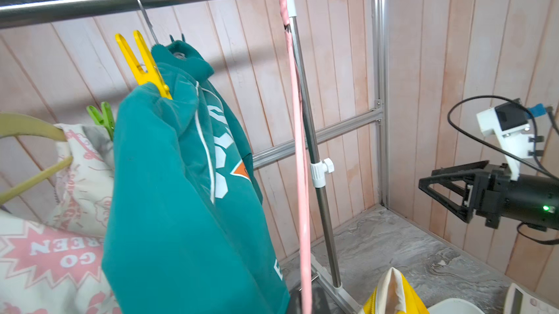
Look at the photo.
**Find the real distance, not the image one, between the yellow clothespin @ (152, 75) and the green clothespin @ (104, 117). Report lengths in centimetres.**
20.1 centimetres.

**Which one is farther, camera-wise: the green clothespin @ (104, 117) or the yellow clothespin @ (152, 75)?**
The green clothespin.

